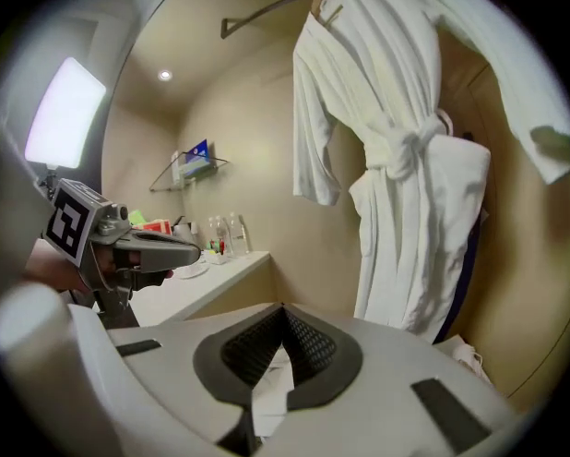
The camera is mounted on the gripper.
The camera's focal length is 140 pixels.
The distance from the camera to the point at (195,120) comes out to 0.740 meters.
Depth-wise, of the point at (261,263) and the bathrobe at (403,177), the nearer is the bathrobe at (403,177).
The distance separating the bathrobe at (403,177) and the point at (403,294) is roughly 0.199 meters.
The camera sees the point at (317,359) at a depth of 0.064 meters.
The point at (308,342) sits 0.073 meters from the camera.
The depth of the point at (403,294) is 0.187 meters.
